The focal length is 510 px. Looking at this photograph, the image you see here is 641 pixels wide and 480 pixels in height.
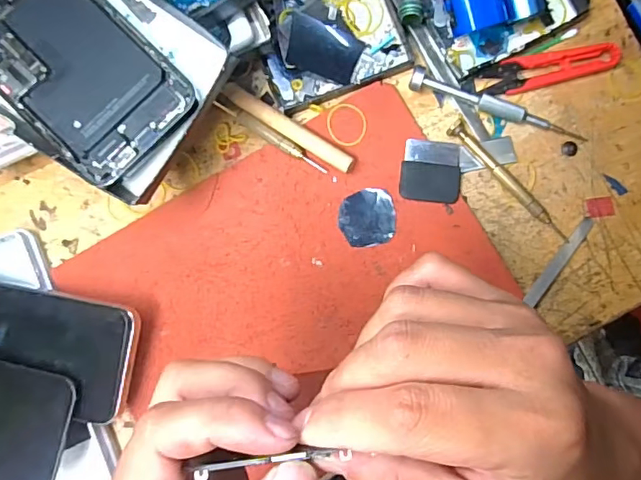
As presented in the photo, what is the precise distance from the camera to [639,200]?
32.1cm

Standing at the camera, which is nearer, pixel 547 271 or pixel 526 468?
pixel 526 468

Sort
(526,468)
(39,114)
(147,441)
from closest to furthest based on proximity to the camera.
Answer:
(526,468) → (147,441) → (39,114)

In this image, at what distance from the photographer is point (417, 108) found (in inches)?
13.61

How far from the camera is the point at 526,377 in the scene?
6.24 inches

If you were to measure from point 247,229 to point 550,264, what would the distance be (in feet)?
0.676

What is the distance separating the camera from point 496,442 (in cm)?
14.8

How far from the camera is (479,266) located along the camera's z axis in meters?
0.328

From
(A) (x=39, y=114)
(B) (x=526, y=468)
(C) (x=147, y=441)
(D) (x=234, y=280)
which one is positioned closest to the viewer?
(B) (x=526, y=468)

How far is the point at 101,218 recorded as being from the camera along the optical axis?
1.202 feet

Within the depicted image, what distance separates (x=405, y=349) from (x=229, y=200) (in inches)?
8.45

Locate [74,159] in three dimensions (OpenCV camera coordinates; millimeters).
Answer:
(-132, -44, 303)

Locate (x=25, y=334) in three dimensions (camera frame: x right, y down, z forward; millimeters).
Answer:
(-175, 57, 340)

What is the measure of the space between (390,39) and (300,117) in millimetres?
83

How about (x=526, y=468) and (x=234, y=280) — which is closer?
(x=526, y=468)

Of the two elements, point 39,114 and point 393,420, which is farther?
point 39,114

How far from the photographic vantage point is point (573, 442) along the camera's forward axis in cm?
14.4

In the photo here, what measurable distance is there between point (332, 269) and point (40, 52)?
20.5cm

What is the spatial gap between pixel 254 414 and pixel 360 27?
276 millimetres

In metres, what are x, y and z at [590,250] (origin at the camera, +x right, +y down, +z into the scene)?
(0.184, 0.007, 0.324)

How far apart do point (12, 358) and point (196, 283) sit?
0.369 ft

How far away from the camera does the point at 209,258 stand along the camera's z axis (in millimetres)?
350

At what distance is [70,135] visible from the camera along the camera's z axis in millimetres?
303
